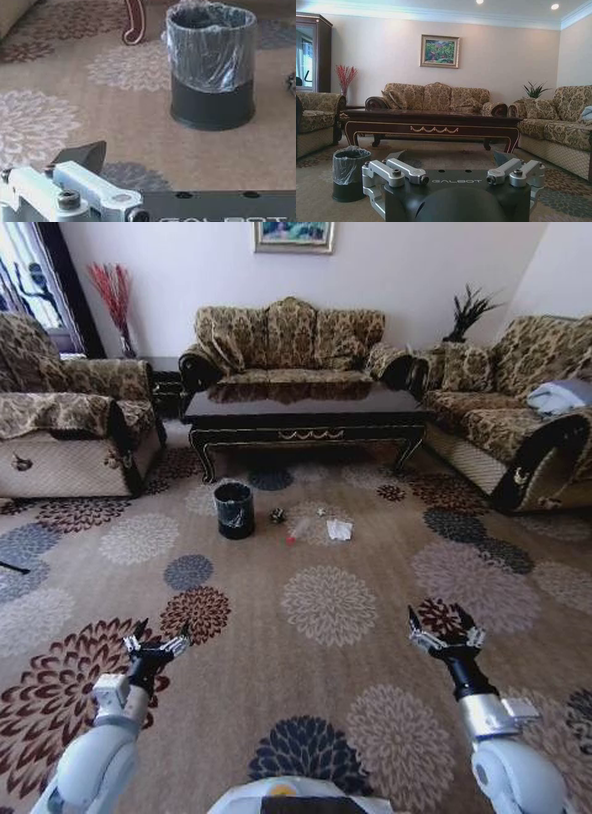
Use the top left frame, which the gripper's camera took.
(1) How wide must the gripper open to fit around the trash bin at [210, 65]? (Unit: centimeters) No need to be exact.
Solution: 21 cm
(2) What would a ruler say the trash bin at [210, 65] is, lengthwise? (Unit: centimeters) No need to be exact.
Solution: 34 cm
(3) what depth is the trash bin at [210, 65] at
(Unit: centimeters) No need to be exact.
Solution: 109 cm
